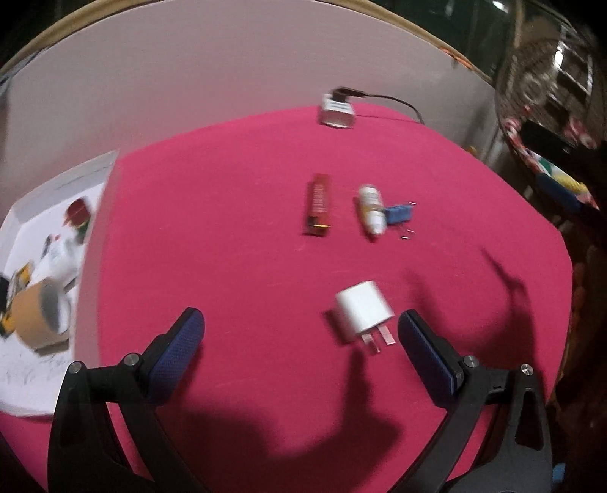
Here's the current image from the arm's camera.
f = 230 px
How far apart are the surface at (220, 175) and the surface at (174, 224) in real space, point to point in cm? about 8.2 centimeters
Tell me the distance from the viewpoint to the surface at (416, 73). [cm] about 49.0 centimeters
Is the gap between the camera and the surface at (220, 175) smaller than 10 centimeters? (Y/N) N
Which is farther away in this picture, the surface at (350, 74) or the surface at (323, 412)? the surface at (350, 74)
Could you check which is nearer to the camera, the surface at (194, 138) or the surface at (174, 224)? the surface at (174, 224)
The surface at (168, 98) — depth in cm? about 26.5 centimeters
